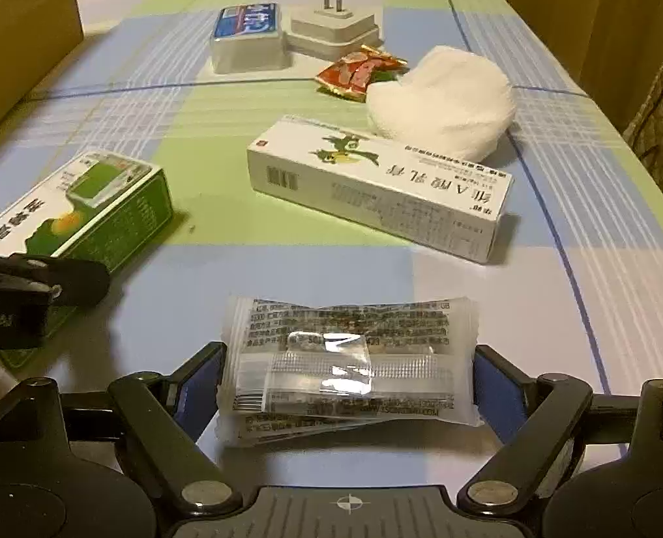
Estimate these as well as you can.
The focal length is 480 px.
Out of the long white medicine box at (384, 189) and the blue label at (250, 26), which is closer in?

The long white medicine box sits closer.

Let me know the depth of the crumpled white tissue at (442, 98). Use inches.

Its depth is about 10.3 inches.

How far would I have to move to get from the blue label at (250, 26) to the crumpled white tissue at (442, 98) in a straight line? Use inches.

Best guess: 7.0 inches.

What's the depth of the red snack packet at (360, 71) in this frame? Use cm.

About 32.2 centimetres.

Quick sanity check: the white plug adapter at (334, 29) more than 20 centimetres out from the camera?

Yes.

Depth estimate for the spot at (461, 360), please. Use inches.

About 5.0 inches.

